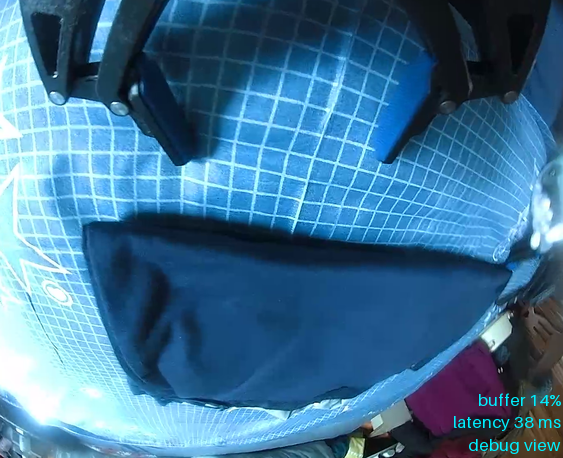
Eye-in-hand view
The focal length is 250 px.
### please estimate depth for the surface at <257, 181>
131 mm

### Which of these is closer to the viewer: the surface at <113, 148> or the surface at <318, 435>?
the surface at <113, 148>

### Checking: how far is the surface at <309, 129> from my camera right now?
122 mm

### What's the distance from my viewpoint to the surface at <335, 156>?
133 mm

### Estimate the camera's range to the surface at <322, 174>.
137 mm

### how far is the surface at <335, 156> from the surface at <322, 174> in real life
13 mm

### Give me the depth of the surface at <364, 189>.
149 mm

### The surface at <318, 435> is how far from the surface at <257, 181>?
1077 mm

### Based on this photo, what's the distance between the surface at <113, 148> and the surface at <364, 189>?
148 mm

